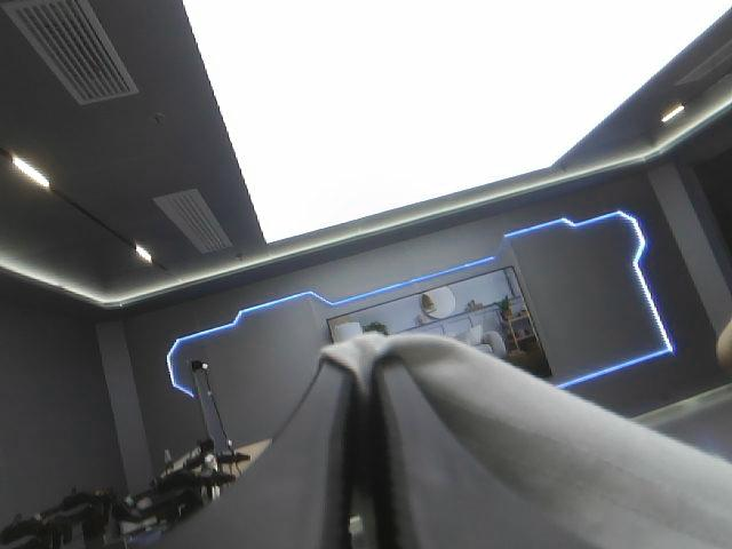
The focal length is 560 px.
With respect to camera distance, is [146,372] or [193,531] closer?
[193,531]

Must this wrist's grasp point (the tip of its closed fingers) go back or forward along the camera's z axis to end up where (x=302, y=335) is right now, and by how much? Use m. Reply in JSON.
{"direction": "forward", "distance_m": 3.762}

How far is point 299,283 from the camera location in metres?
3.99

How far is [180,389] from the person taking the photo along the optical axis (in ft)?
12.56

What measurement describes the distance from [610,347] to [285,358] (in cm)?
226.9

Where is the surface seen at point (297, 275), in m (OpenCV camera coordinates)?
(-0.450, 0.204, 4.010)

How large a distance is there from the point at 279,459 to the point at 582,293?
4.34 m

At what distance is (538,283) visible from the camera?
4114 mm

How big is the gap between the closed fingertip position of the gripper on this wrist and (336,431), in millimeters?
34

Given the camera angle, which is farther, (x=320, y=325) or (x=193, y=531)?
(x=320, y=325)

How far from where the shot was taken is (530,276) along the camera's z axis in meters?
4.13

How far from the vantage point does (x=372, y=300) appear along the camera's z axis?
3926 mm

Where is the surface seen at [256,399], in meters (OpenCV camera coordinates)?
(-0.692, 1.017, 3.756)

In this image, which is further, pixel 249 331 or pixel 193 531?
pixel 249 331

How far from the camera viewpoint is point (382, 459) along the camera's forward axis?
0.09 metres

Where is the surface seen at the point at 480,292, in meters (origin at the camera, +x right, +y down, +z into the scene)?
(0.836, 0.321, 3.954)

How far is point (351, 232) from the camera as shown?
367.2 centimetres

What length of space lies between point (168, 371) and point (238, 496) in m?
4.08

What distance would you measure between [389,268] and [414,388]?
3912mm

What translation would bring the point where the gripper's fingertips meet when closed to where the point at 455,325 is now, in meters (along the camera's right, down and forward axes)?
(0.641, 0.507, 3.728)

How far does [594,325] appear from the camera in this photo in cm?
404.0

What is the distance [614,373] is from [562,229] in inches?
42.54

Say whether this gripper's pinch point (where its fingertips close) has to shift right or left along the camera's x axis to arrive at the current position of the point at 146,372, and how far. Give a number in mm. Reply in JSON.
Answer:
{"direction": "left", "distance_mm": 1457}

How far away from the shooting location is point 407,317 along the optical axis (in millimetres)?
3867

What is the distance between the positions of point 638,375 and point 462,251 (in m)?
1.49
